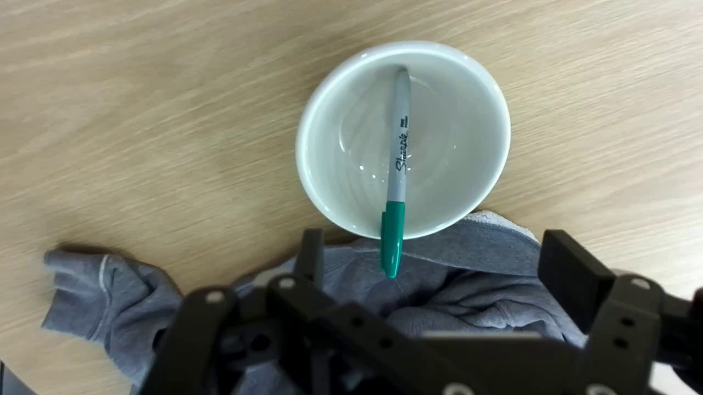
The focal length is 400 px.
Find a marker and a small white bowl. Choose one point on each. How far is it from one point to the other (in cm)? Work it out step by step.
Marker: pixel (394, 214), depth: about 25.7 cm
Small white bowl: pixel (459, 117), depth: about 28.5 cm
Difference across the image: about 8.4 cm
Depth difference = 28.5 - 25.7 = 2.8 cm
Distance = sqrt(difference across the image^2 + depth difference^2) = sqrt(8.4^2 + 2.8^2) = 8.9 cm
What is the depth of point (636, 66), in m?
0.293
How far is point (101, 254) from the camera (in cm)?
32.0
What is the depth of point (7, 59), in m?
0.256
